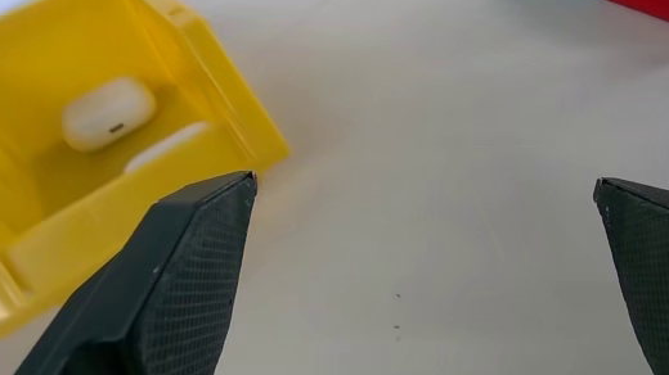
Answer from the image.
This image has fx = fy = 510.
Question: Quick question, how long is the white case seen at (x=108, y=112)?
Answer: 5.3cm.

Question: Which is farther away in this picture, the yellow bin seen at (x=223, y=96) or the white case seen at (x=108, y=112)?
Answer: The white case.

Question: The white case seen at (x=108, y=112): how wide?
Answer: 3.3cm.

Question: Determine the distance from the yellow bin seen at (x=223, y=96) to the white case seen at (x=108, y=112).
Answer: 10.4cm.

